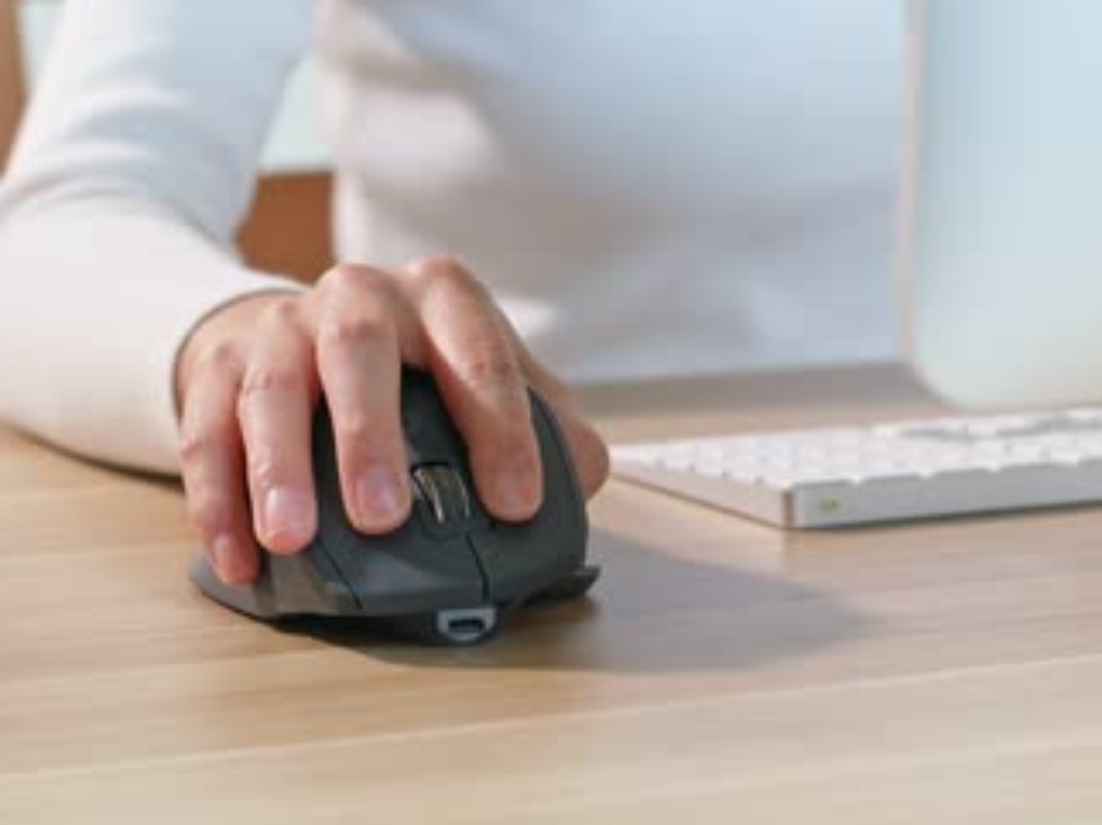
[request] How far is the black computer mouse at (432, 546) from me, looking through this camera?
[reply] The black computer mouse at (432, 546) lies at roughly 775 mm from the camera.
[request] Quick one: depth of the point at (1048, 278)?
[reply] The point at (1048, 278) sits 888 mm from the camera.
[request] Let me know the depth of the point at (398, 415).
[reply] In this image, the depth of the point at (398, 415) is roughly 797 mm.
